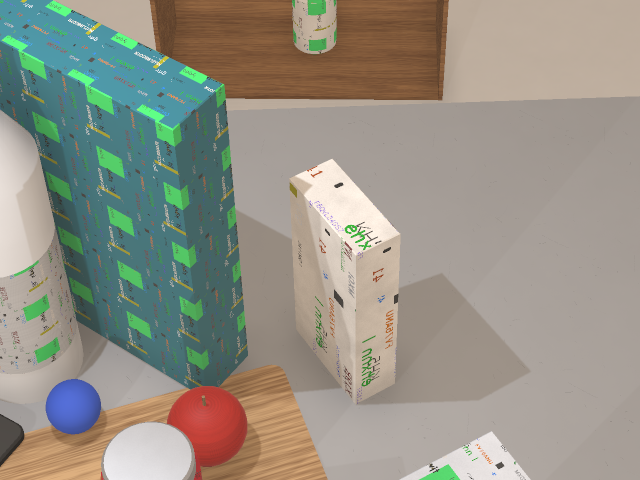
The z-distance from the camera to the box at pixel <132, 187> is 1021 millimeters.
Seen from the camera, the surface at <513, 477> lies at a depth of 875 millimeters.
Seen from the camera, the surface at <619, 199> lies at a depth of 1305 millimeters.
